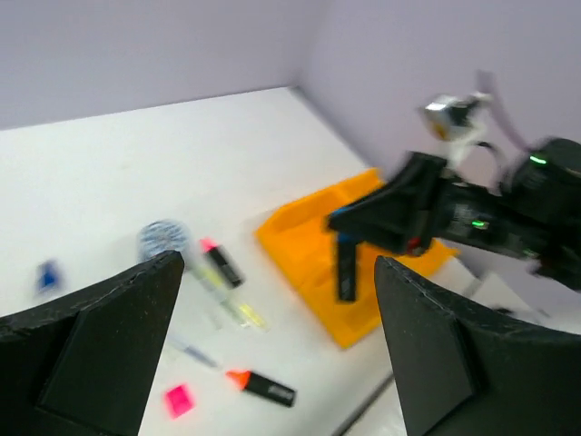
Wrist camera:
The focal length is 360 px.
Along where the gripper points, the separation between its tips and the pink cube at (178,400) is 2.6cm.
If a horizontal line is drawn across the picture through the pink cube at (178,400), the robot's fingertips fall above it.
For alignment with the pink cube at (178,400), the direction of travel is left.
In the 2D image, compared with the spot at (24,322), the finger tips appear higher.
